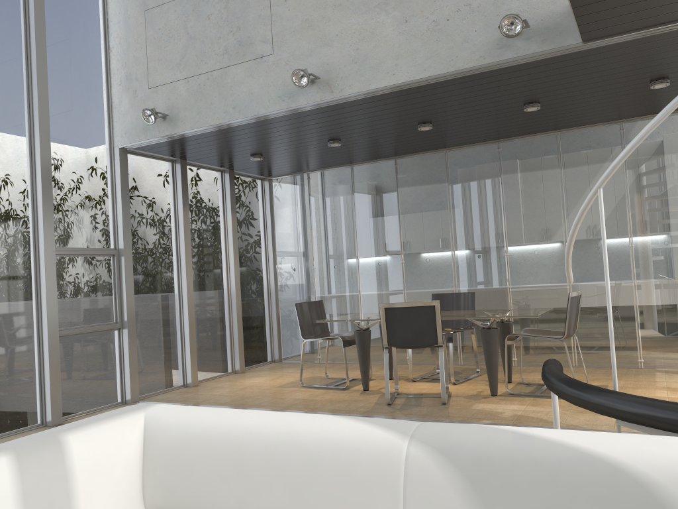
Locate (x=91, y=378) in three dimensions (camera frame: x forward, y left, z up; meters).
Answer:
(5.81, 2.46, -1.23)

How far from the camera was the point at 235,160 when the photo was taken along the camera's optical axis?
7223 mm

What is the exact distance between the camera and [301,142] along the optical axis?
6495 millimetres

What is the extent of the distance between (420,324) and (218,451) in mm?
3418

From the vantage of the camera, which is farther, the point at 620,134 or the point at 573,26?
the point at 620,134

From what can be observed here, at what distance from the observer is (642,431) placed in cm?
217

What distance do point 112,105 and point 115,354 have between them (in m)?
2.63

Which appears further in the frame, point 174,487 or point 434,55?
point 434,55

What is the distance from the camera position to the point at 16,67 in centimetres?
535

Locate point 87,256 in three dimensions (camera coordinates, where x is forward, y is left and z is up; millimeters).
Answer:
(5879, 2516, -17)

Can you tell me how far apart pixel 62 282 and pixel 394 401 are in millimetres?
3347

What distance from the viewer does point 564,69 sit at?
461cm

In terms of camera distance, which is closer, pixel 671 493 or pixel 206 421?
pixel 671 493

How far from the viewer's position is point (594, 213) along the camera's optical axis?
656 cm

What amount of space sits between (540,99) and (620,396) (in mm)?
3896

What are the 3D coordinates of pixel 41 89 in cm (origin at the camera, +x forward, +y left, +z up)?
(543, 275, 153)

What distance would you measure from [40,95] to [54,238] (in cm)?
132

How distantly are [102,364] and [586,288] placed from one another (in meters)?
5.27

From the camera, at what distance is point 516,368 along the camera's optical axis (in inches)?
267

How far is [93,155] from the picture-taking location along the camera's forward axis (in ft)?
19.8

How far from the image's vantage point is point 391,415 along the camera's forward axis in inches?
193

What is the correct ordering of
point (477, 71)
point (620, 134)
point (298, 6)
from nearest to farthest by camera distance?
point (477, 71) < point (298, 6) < point (620, 134)

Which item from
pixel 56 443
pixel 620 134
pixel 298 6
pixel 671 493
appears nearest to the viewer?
pixel 671 493
